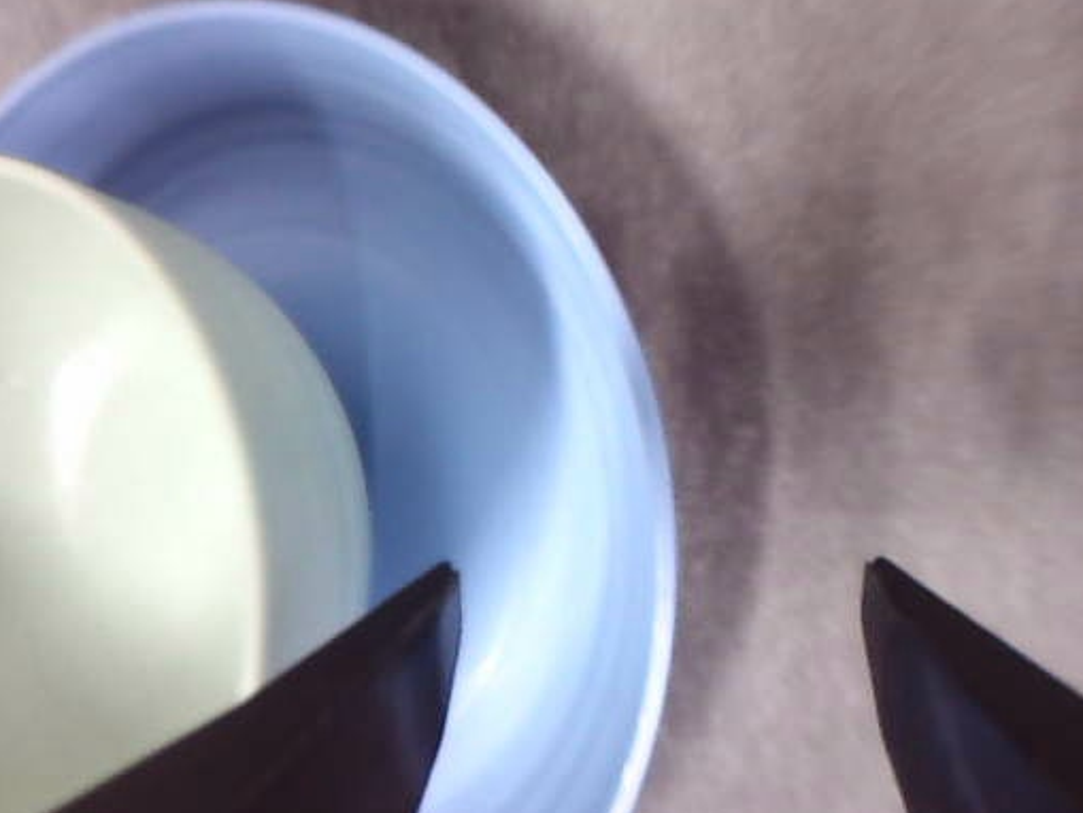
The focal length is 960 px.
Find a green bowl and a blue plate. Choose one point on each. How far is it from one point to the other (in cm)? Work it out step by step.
Green bowl: pixel (111, 492), depth ≈ 21.0 cm
Blue plate: pixel (537, 388), depth ≈ 19.0 cm
Difference across the image ≈ 9.8 cm
Depth difference = 21.0 - 19.0 = 2.0 cm
Straight-line distance = sqrt(difference across the image^2 + depth difference^2) = sqrt(9.8^2 + 2.0^2) = 10.0 cm
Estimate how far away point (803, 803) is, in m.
0.169
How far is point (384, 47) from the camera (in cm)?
17.7
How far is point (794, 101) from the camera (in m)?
0.174
